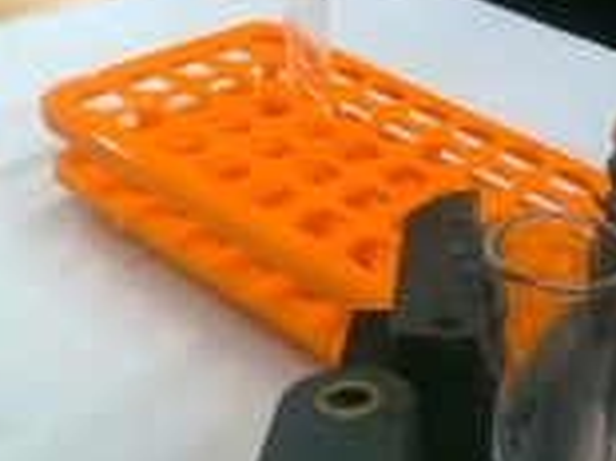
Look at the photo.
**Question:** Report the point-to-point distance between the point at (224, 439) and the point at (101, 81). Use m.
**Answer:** It's about 0.158 meters.

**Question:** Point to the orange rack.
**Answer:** (296, 176)

